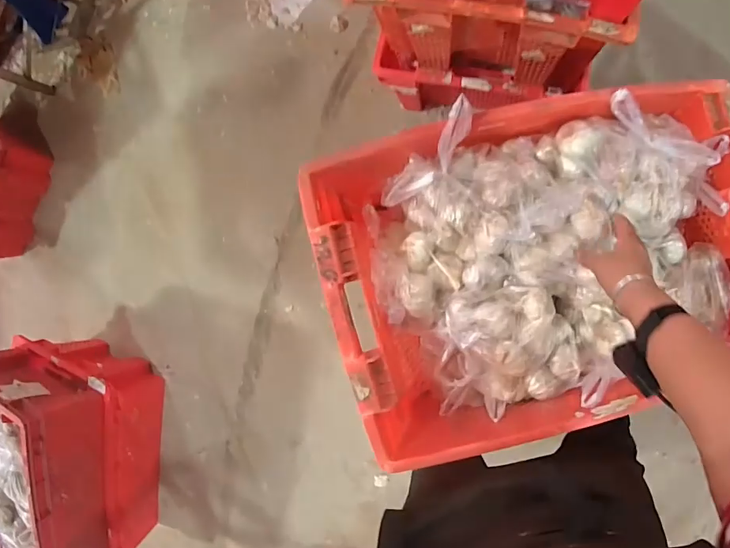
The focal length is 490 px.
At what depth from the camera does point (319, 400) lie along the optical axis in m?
1.220

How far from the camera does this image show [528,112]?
571 millimetres

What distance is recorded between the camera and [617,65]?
1092mm

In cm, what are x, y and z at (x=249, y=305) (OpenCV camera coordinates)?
(-30.1, 7.6, 123.2)

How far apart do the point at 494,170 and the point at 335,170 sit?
0.210 meters

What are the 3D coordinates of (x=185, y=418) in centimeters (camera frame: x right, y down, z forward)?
(-52.3, 38.7, 126.5)

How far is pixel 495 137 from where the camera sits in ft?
2.083

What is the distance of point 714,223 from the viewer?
1.902 ft

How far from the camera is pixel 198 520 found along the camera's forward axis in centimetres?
125.4

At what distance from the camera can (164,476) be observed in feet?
4.184

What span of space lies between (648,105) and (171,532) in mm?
1620

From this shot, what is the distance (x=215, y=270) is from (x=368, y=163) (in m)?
0.740

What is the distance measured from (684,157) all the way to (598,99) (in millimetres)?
168

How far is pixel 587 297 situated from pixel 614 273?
0.484 feet

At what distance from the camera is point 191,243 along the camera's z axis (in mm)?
1269

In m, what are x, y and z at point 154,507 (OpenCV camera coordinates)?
(-0.685, 0.677, 1.271)

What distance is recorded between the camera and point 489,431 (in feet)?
2.038
